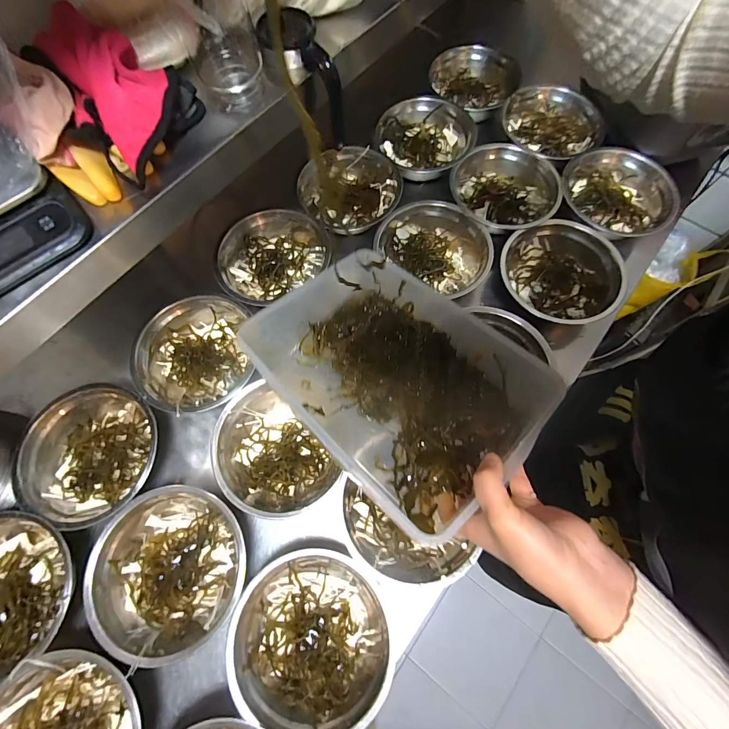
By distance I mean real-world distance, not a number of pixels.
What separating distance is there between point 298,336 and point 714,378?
0.368 m

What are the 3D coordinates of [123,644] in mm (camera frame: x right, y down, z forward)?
(-287, 334, 427)

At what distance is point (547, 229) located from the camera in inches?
24.32

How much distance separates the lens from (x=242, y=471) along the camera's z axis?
1.684 ft

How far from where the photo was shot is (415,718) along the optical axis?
1.085 m

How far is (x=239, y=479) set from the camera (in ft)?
1.672

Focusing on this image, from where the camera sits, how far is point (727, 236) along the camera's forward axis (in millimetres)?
1017

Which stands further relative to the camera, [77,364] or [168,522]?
[77,364]

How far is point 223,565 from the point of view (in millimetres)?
481

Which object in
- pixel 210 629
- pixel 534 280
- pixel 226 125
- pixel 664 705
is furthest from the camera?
pixel 534 280

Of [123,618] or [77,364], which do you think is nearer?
[123,618]

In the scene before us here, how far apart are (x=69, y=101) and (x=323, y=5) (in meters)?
0.296

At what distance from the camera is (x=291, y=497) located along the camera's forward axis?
49.8cm

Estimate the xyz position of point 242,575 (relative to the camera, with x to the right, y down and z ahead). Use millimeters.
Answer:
(-160, 276, 467)

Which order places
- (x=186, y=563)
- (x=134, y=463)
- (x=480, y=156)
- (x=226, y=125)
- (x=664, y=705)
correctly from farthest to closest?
(x=480, y=156) > (x=134, y=463) > (x=186, y=563) > (x=226, y=125) > (x=664, y=705)

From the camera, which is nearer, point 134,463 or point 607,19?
point 607,19

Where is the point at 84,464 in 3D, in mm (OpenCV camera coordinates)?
(-397, 142, 508)

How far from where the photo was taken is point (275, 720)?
405 mm

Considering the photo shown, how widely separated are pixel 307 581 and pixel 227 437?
0.772 feet

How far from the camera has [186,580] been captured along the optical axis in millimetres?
465

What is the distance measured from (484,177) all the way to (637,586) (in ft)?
2.190

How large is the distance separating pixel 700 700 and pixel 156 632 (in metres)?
0.531

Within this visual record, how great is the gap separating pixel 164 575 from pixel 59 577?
15.6cm
